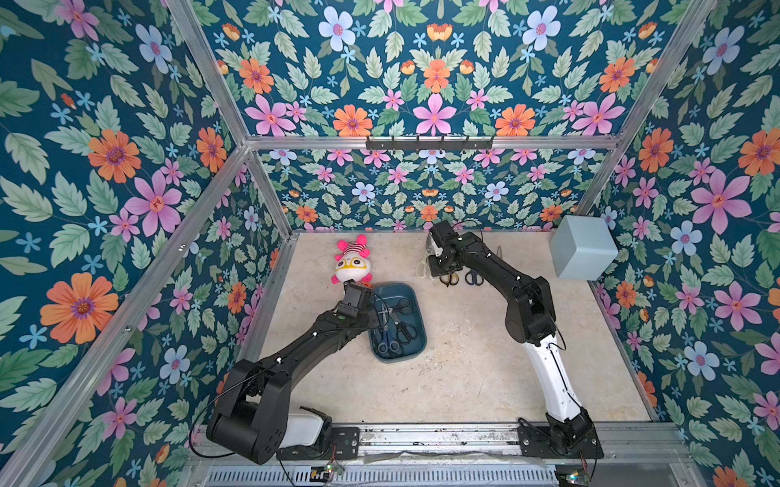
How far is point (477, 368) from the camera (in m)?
0.880
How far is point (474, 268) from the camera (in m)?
0.734
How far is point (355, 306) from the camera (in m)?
0.696
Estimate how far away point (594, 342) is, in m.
0.925
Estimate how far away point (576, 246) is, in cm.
96.5
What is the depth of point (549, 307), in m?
0.639
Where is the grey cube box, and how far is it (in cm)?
(582, 247), 96.7 cm
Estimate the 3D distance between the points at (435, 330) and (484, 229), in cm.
52.6
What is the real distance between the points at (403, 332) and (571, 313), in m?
0.567
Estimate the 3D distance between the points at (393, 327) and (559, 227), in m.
0.718
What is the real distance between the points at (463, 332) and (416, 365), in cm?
18.4
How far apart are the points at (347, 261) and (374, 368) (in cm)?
36.8
